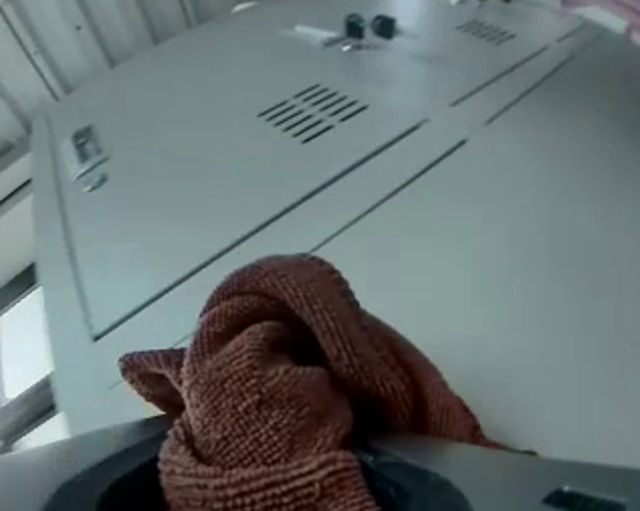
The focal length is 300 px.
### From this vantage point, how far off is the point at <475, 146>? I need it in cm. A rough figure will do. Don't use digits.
twenty centimetres

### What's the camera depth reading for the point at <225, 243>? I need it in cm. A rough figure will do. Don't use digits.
sixteen centimetres

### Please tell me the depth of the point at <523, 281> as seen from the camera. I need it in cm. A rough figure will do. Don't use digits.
fourteen centimetres

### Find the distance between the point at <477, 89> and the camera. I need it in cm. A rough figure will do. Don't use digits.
twenty-four centimetres

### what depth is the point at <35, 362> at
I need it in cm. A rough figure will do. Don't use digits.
eighty-two centimetres

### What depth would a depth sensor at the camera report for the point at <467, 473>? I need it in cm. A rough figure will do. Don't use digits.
six centimetres

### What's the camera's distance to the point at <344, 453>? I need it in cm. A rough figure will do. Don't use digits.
seven centimetres

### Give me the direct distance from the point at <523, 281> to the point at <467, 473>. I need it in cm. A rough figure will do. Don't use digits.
eleven centimetres

